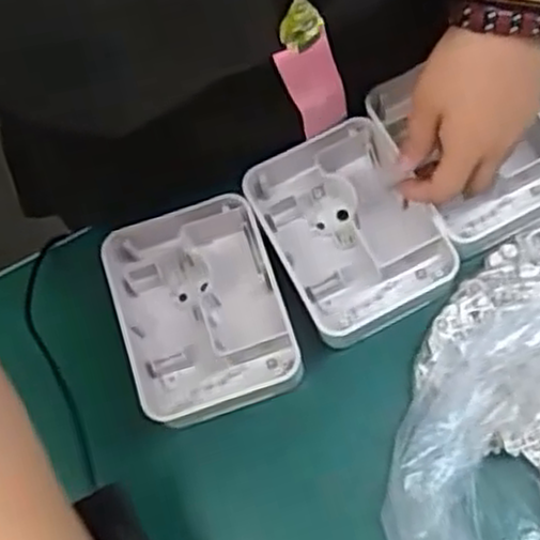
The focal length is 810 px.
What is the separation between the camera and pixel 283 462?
0.532m

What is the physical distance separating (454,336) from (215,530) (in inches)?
7.68

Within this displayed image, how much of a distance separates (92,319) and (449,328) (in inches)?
9.28

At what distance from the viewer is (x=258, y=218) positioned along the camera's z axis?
522 millimetres

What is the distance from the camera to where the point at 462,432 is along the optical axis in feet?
1.449

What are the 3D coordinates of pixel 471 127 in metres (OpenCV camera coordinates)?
(0.114, -0.081, 0.449)

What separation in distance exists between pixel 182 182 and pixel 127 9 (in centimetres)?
25.7

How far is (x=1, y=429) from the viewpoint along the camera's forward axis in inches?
15.51

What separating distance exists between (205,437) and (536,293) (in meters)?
0.232

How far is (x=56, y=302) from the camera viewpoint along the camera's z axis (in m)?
0.552

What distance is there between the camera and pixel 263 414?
1.782ft

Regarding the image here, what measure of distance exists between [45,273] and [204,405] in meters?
0.141

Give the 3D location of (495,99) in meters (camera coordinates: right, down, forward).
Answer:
(0.126, -0.095, 0.440)

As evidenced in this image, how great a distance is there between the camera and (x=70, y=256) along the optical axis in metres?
0.565

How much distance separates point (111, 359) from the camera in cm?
55.0

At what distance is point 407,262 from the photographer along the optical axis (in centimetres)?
52.4

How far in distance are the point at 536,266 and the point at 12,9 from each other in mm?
354

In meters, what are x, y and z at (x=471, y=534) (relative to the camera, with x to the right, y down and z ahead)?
(0.112, 0.147, 0.444)
